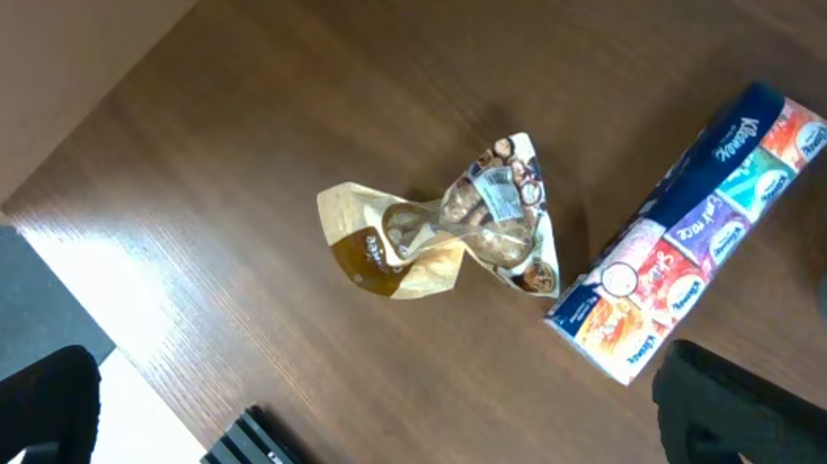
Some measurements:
Work out how long the colourful tissue pack is. (Unit: cm) Just the number.

26.4

Judging from the image, how far is the colourful tissue pack near [628, 301] from the snack bag near [397, 240] (cm)? Just the number.

18.9

